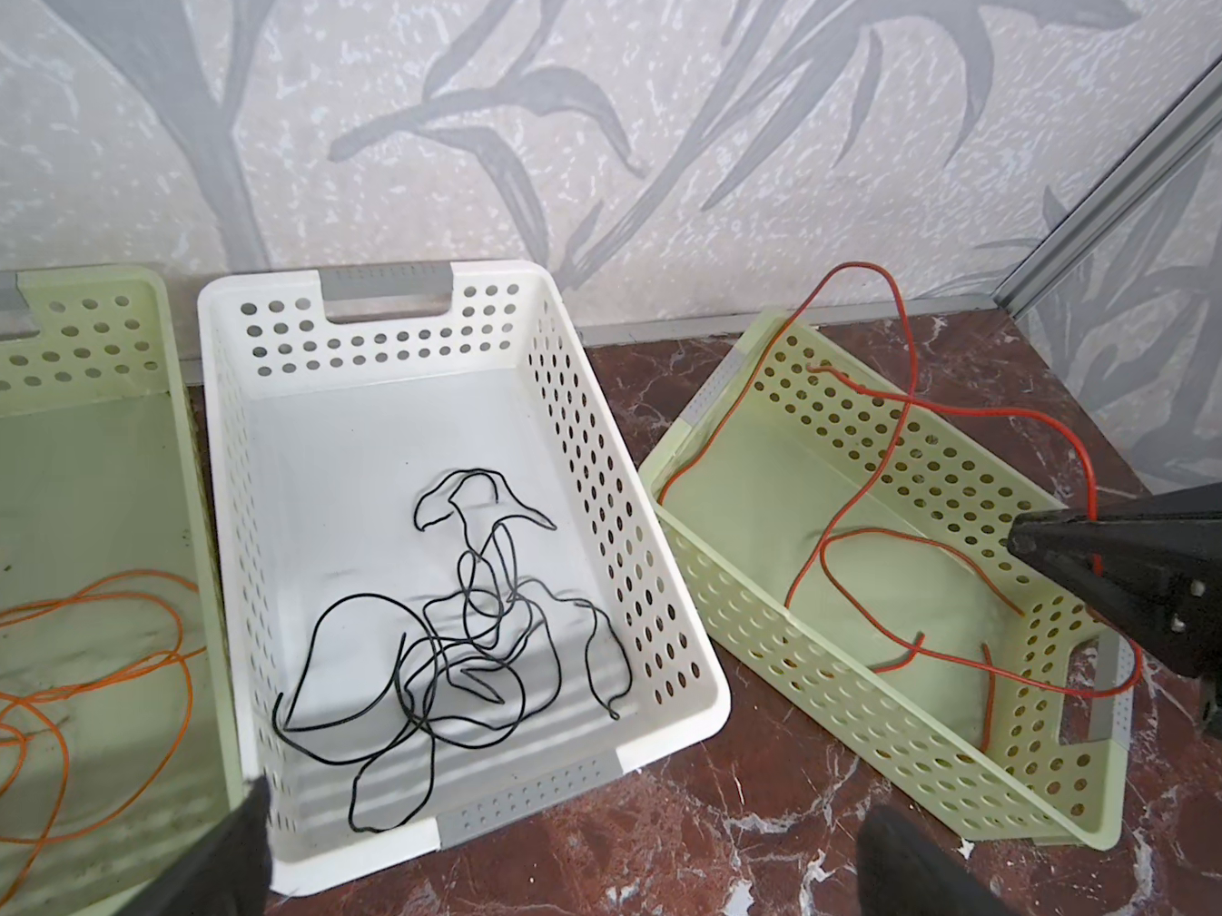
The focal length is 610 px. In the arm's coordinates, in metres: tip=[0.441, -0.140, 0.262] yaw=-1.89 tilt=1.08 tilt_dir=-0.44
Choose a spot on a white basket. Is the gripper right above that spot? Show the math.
White basket: pixel (389, 337)
Spot straight below the gripper: (443, 912)
Offset right in the picture ≈ -0.070 m
Offset up in the picture ≈ 0.301 m
Picture right, in the arm's axes = (cos(yaw), sin(yaw)) = (cos(-1.89), sin(-1.89)) = (-0.314, -0.949)
Picture up, in the arm's axes = (-sin(yaw), cos(yaw)) = (0.949, -0.314)
Move = offset right × picture right + offset up × picture up = -0.070 × (-0.314, -0.949) + 0.301 × (0.949, -0.314) = (0.308, -0.028) m
Target = tip + move = (0.441, -0.140) + (0.308, -0.028) = (0.749, -0.168) m
Distance to move = √(0.308² + (-0.028)²) = 0.309 m
Lined up (within 0.02 m)? 0.309 ≥ 0.02, so no
